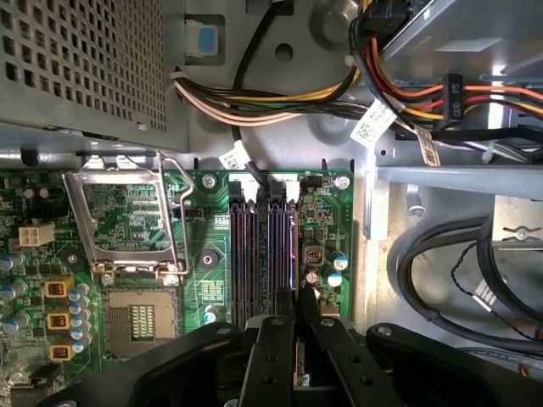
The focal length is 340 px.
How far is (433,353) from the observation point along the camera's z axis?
94 millimetres

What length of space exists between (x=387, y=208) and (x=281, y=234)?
0.07 metres

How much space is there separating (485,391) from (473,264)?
5.83 inches

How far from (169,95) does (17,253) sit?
0.12 metres

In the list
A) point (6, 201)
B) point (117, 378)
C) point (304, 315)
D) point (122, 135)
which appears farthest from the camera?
point (6, 201)

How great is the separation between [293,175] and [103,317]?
13.4 centimetres

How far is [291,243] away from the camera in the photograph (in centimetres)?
17.5

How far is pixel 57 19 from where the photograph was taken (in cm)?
6.9

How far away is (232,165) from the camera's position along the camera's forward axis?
0.18m

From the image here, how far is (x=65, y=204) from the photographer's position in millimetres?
180

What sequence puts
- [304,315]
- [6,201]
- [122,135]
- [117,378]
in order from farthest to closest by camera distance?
[6,201] → [304,315] → [122,135] → [117,378]

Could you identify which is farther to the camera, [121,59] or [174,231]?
[174,231]

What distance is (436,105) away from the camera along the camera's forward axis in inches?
6.25

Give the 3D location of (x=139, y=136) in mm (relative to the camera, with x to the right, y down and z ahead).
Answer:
(-47, -25, 118)

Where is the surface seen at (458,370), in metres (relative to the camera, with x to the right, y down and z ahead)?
(0.048, 0.042, 0.086)

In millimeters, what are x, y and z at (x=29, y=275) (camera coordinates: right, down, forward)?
(-136, 38, 186)

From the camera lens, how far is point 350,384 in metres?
0.08

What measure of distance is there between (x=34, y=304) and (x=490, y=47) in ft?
0.83

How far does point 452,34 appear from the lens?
112 mm

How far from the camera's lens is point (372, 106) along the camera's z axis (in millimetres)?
150

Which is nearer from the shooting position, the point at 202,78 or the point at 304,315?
the point at 304,315

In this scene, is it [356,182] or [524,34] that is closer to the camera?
[524,34]

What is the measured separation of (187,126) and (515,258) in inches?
8.38
